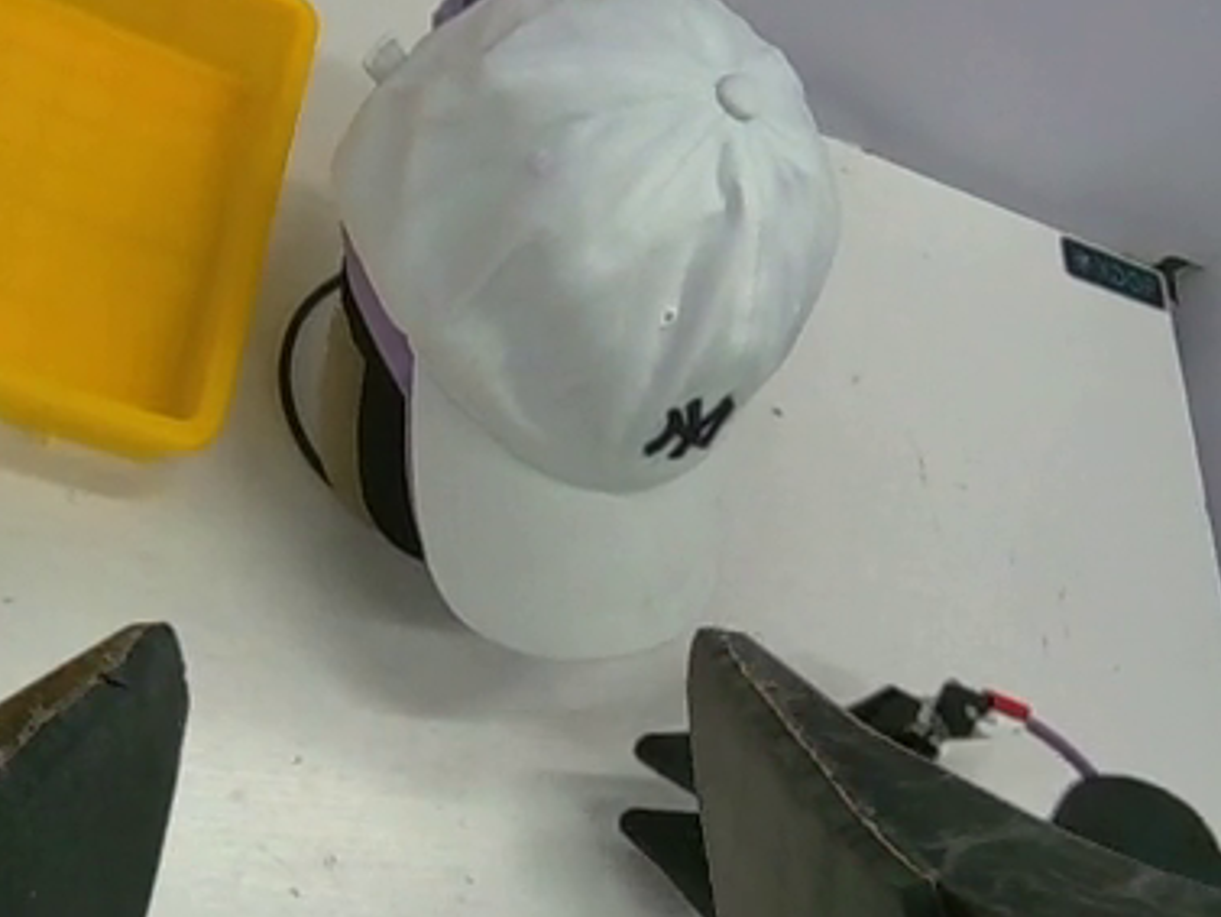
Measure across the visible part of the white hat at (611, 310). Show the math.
Physical size: about 15.4 cm
Endpoints: (410, 350), (827, 269)
Size in the image = sqrt((827 - 410)^2 + (350 - 269)^2) = 425 px
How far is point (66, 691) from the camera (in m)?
0.117
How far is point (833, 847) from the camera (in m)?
0.088
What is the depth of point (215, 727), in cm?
54.6
